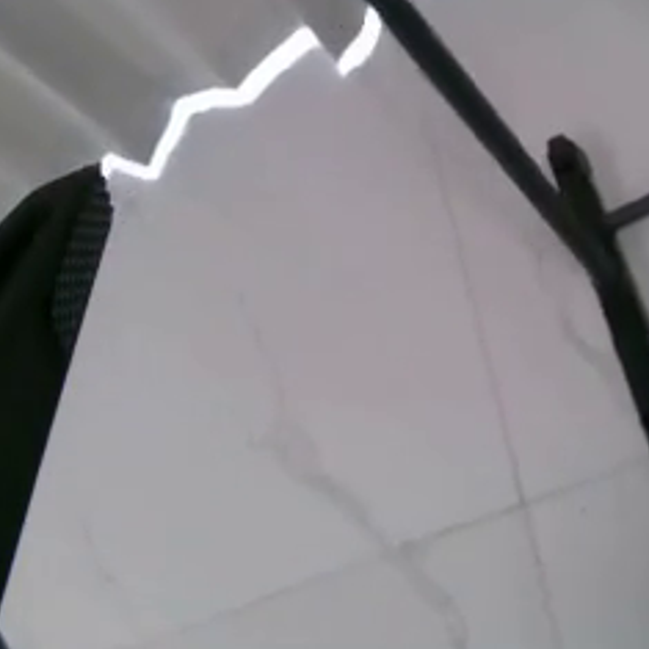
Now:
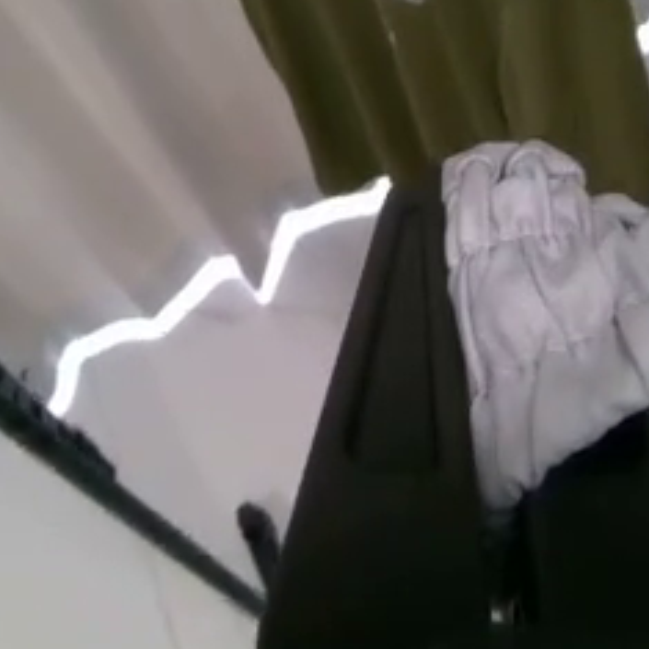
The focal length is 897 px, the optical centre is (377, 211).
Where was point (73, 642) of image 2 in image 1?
[367, 266]
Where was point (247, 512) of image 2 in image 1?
[559, 143]
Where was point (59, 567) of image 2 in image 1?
[358, 197]
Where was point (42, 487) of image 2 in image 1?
[346, 122]
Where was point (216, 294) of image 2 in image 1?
out of view
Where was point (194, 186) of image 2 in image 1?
out of view
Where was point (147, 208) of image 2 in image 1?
out of view
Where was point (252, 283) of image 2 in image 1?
out of view
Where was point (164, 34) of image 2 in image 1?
out of view
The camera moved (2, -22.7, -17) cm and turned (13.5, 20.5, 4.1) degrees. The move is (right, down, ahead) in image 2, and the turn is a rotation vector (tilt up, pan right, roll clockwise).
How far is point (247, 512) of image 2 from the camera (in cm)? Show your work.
Match in image 1: (559, 143)
Lens distortion: small
Without the rotation = (559, 143) rotated by (-13.5, -20.5, -4.1) degrees = (236, 356)
Disparity in y = 356 - 512 = -156 px
Pixels from centre = 356 - 211 = 145 px
Depth = (focal length * move down - pixels from centre * move ahead) / disparity = (897 * (-22.7) - 145 * (-17)) / (-156) = (-20361.9 - (-2465)) / (-156) = -17896.9 / (-156) = 114.7 cm
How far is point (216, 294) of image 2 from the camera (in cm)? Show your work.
Match in image 1: out of view, so can't triangulate
Depth ~ 144.1 cm
